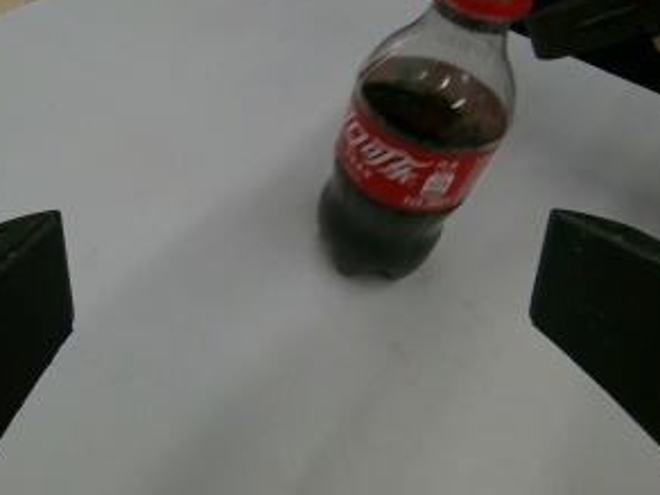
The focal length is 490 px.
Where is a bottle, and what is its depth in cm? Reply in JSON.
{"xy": [432, 93], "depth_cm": 18.5}
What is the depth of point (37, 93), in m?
0.316
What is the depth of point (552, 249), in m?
0.091
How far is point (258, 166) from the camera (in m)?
0.298
